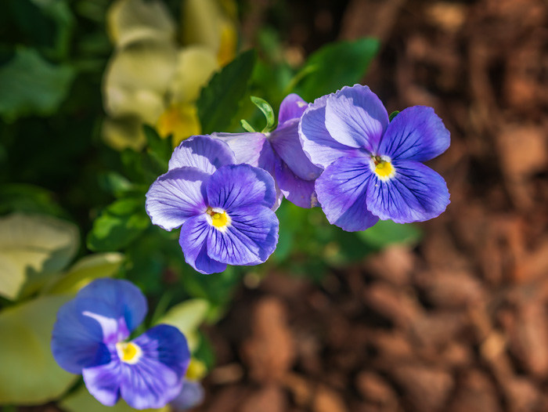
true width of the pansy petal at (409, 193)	1 inch
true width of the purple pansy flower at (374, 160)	2 inches
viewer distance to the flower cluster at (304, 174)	9 inches
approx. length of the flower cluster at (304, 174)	3 inches
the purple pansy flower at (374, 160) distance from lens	9 inches
